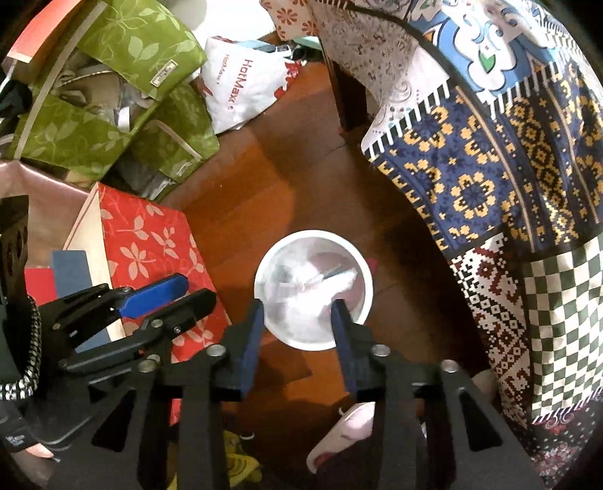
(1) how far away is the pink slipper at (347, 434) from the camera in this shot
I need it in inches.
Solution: 13.9 in
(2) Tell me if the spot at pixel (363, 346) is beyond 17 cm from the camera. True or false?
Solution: false
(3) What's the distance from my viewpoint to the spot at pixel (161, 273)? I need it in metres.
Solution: 0.448 m
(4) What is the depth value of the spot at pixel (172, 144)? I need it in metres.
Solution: 0.544 m
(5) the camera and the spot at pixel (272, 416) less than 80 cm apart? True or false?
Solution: true
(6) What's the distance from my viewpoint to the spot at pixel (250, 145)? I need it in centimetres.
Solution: 64.3 cm
